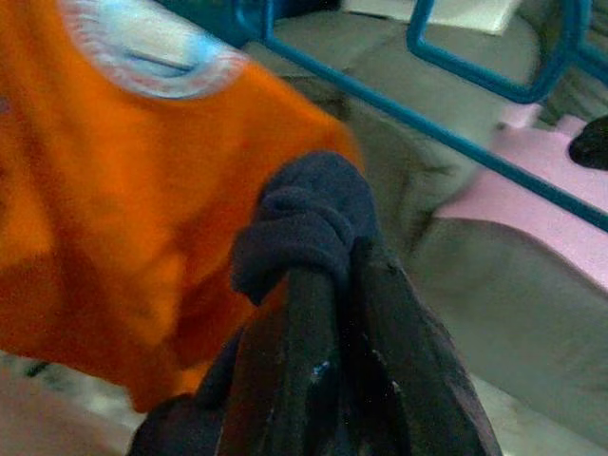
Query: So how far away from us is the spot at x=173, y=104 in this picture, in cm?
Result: 20.8
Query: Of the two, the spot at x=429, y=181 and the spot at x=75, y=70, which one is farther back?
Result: spot at x=429, y=181
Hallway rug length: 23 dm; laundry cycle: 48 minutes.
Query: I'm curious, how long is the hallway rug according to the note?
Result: 23 dm
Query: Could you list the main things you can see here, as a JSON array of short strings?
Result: ["orange garment", "grey sofa", "pink fabric", "blue metal or plastic frame", "dark gripper"]
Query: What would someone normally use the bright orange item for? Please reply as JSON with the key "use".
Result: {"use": "wearing on the upper body as clothing"}
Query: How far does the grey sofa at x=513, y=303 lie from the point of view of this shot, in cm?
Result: 56.2
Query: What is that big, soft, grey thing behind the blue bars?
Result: It looks like a grey sofa.
